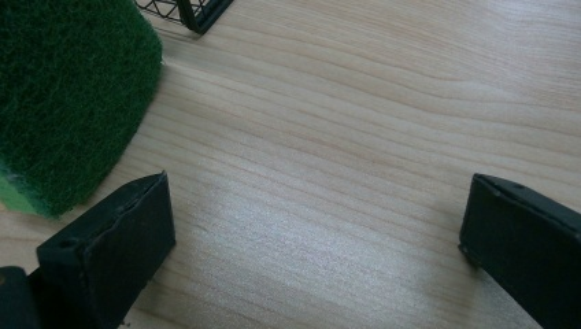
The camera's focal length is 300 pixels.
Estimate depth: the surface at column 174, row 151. approx. 0.111m
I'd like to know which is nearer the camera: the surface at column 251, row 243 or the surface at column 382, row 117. the surface at column 251, row 243
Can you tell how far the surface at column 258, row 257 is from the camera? approx. 0.094m
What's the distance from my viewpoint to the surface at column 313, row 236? approx. 0.096m
